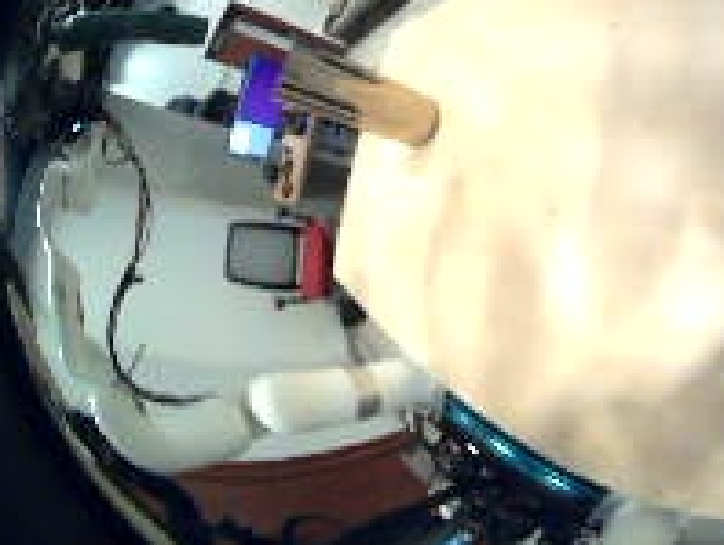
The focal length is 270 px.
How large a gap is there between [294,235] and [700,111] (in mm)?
2176

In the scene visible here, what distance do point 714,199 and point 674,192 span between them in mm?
40

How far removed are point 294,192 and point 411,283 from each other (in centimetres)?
111.4

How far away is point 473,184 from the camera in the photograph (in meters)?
0.37

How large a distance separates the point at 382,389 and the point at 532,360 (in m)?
0.27

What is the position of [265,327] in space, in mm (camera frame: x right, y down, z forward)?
(-741, 431, 2241)

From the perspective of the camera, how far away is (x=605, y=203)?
7.69 inches

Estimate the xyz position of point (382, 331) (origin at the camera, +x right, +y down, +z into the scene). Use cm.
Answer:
(12.8, 41.5, 207.9)

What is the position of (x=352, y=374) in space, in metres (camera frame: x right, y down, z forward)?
(-0.024, 0.174, 0.502)

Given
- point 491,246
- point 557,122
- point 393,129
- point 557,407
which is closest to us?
point 557,122

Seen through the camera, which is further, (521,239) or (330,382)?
(330,382)

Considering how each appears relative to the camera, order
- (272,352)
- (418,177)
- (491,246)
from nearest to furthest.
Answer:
(491,246) → (418,177) → (272,352)

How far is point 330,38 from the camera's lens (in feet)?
9.30

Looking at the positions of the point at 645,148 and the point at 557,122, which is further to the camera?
the point at 557,122

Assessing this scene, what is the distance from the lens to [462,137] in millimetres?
383

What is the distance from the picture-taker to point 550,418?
278 millimetres

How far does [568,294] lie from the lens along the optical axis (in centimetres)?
24.7

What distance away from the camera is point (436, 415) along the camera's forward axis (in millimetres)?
537

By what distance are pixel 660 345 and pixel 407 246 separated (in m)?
0.43

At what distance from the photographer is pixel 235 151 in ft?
6.79

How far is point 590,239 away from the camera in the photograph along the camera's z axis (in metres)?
0.22

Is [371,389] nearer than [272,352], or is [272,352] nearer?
[371,389]

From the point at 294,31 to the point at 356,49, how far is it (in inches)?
34.25
